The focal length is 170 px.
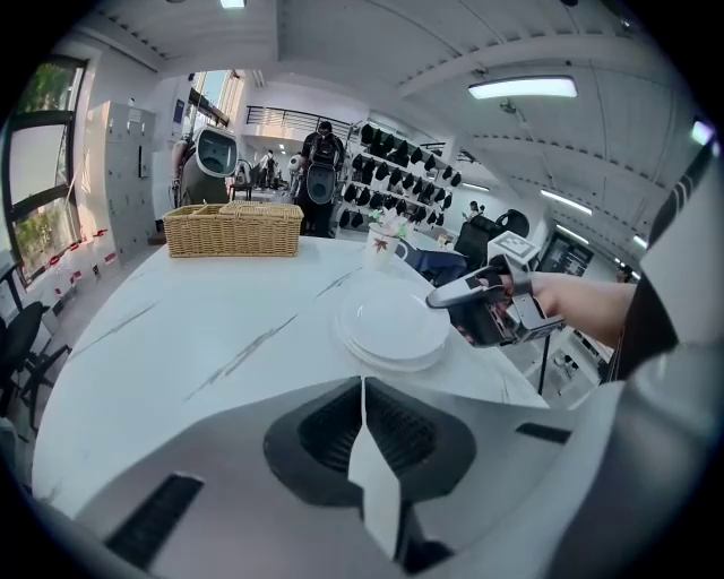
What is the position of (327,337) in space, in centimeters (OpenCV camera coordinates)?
(-4.4, 6.2, 22.2)

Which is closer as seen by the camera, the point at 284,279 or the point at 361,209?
the point at 284,279

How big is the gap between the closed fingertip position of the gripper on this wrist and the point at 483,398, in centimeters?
20.2

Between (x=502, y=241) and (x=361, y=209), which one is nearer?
(x=502, y=241)

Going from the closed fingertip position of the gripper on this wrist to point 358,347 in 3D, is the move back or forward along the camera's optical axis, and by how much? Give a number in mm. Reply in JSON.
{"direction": "forward", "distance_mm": 103}

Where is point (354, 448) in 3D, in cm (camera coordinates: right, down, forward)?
(-0.5, 13.9, 12.0)

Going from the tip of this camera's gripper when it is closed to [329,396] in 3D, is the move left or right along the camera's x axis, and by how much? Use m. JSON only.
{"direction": "left", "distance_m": 0.024}

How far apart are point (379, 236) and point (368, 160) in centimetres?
234.9

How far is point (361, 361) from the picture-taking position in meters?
0.203

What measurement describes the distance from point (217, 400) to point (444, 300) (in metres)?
0.287

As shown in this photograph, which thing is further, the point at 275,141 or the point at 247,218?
the point at 275,141

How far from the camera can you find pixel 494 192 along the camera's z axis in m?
3.650

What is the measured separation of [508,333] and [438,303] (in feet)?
0.363

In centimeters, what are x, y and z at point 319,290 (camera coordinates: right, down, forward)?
(-7.4, -0.3, 30.8)

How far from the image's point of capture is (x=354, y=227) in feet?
8.556

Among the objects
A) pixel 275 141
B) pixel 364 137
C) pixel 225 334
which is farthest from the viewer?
pixel 275 141

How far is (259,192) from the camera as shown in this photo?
10.531 ft

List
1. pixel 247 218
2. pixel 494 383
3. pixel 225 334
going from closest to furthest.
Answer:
pixel 225 334
pixel 494 383
pixel 247 218

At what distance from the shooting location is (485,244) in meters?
1.643

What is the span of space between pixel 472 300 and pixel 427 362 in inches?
4.22

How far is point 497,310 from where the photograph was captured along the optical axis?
0.198m

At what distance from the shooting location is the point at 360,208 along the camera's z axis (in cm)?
243.4

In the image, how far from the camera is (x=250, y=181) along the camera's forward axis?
236.3 centimetres

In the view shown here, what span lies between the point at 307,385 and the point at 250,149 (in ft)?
20.215

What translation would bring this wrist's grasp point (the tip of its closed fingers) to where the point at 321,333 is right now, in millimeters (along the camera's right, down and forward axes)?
(-60, 3, 115)

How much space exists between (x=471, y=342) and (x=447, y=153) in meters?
4.049

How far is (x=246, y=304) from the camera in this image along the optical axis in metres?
0.229
